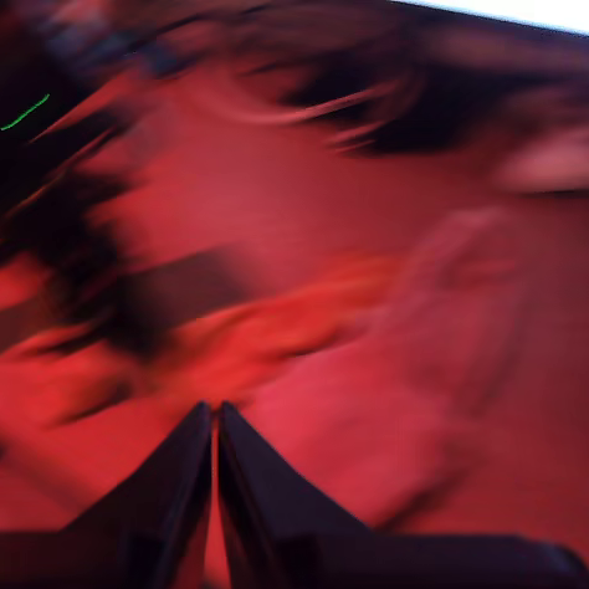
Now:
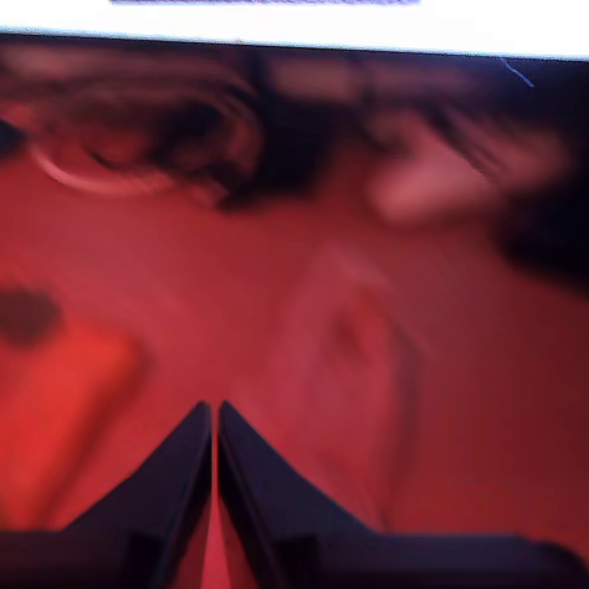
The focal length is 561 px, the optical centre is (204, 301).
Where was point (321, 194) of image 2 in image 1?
[456, 156]
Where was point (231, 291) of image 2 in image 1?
[354, 229]
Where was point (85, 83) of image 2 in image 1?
[249, 18]
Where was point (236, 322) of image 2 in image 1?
[354, 256]
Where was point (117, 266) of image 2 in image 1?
[255, 190]
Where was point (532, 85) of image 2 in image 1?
out of view
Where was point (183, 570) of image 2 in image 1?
on the gripper
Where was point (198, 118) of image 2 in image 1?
[351, 66]
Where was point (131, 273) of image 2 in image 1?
[266, 199]
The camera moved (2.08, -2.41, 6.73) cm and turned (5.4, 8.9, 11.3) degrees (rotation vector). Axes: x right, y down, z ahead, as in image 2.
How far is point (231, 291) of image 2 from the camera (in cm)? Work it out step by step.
Same point in image 1: (354, 229)
Lens distortion: small
Corrected for the turn = (354, 229) rotated by (-5.4, -8.9, -11.3) degrees = (252, 265)
Parallax in y = 265 - 291 = -26 px
Pixels from centre = 265 - 301 = -36 px
Depth = (focal length · move down - pixels from centre · move ahead) / parallax = (561 · (-2.41) - (-36) · 6.73) / (-26) = (-1352.01 - (-242.28)) / (-26) = -1109.73 / (-26) = 42.7 cm
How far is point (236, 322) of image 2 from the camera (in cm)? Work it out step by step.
Same point in image 1: (354, 256)
Lens distortion: small
Corrected for the turn = (354, 256) rotated by (-5.4, -8.9, -11.3) degrees = (258, 290)
Parallax in y = 290 - 322 = -32 px
Pixels from centre = 290 - 301 = -11 px
Depth = (focal length · move down - pixels from centre · move ahead) / parallax = (561 · (-2.41) - (-11) · 6.73) / (-32) = (-1352.01 - (-74.03)) / (-32) = -1277.98 / (-32) = 39.9 cm
